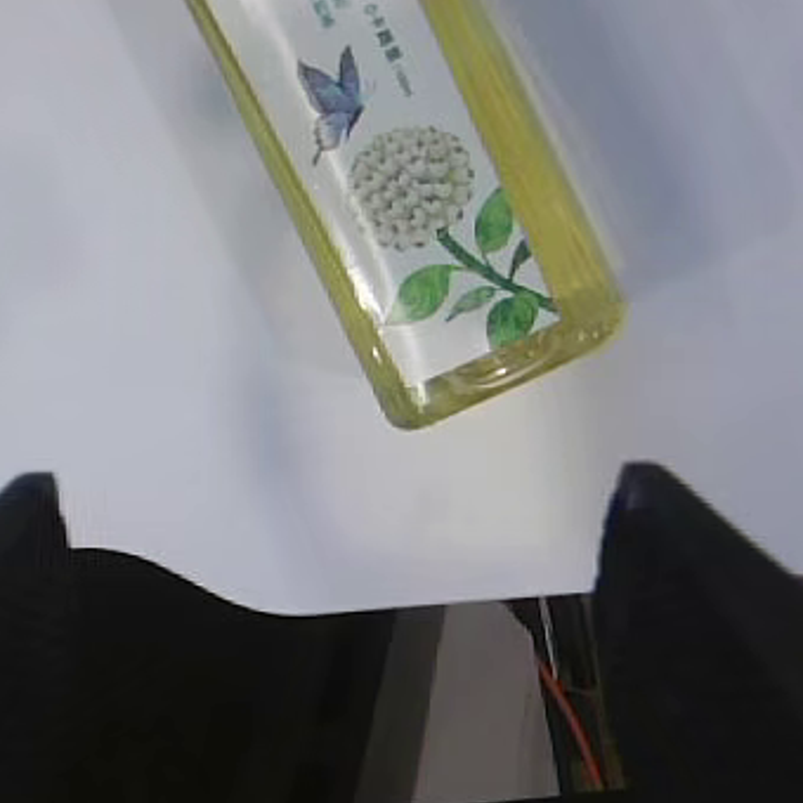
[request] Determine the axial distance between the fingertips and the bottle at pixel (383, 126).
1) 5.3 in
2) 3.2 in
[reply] 1
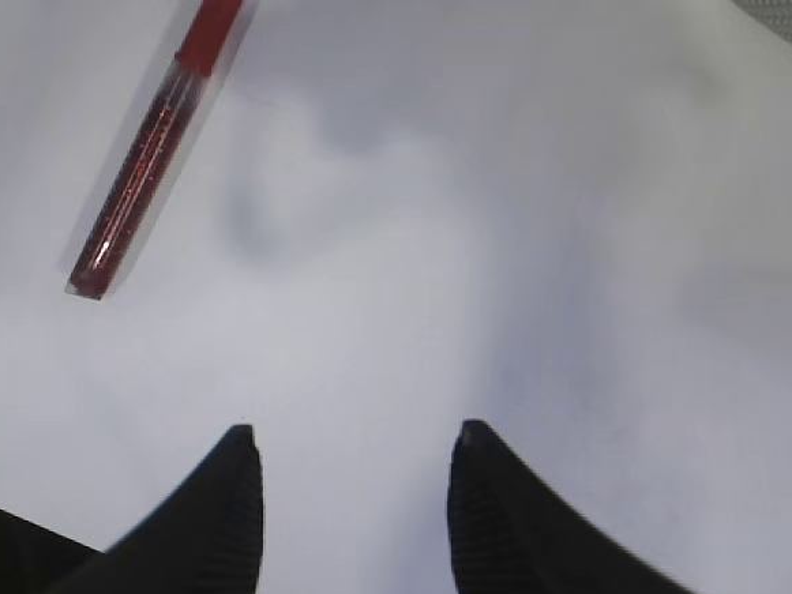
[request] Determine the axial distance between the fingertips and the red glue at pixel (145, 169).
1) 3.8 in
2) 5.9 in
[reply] 2
